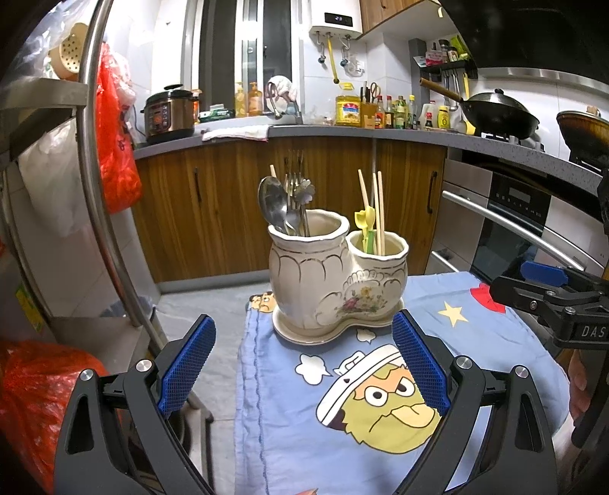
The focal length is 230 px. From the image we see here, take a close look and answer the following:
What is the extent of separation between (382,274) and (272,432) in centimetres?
20.6

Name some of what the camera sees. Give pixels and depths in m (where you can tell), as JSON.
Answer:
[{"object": "yellow-green utensil", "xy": [363, 228]}, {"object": "cream two-cup ceramic holder", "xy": [335, 281], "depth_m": 0.234}, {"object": "blue cartoon cloth", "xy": [342, 419], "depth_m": 0.192}, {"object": "steel rack post", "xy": [94, 190]}, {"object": "metal spoon", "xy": [272, 205], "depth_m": 0.230}]

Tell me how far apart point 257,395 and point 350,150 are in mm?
1064

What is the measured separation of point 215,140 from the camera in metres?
0.843

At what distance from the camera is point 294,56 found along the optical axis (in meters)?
1.291

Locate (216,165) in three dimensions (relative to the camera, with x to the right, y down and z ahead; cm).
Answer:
(-38.4, -37.3, 91.8)

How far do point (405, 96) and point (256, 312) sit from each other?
1591 mm

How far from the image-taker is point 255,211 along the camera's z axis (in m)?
1.060

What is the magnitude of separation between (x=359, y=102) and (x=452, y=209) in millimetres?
1022

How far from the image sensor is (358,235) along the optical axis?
12.00 inches

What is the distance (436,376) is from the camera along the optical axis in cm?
6.4

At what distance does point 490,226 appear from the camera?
1.612ft

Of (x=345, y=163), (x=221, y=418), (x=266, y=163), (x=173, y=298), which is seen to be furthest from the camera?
(x=173, y=298)

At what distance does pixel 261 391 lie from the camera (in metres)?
0.220

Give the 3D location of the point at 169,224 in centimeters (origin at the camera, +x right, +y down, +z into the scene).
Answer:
(-64.4, -12.7, 98.0)

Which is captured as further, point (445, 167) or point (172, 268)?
point (172, 268)

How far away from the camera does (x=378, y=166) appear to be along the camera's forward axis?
1.047m

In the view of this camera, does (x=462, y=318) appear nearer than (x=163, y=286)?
Yes
